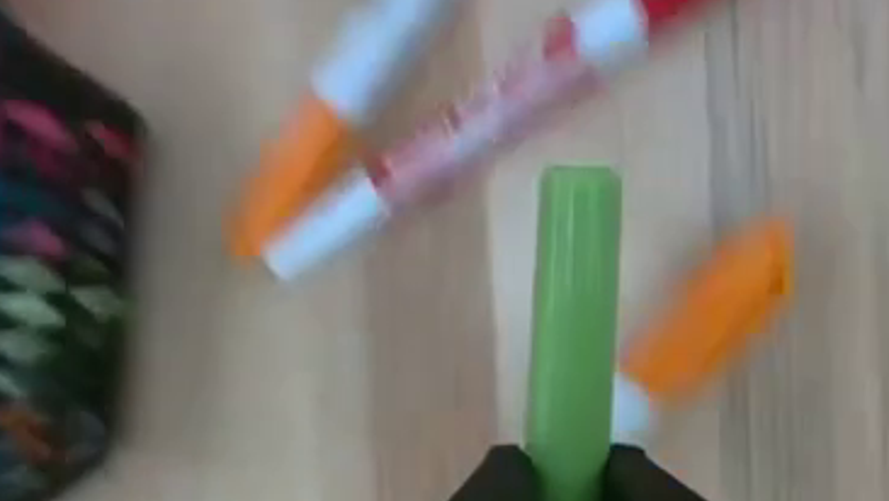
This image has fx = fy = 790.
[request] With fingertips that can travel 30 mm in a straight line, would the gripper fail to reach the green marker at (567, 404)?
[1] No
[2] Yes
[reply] [1]
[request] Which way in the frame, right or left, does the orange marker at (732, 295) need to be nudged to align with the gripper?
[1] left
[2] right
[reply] [1]
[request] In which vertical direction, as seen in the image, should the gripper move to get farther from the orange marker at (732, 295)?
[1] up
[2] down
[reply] [2]
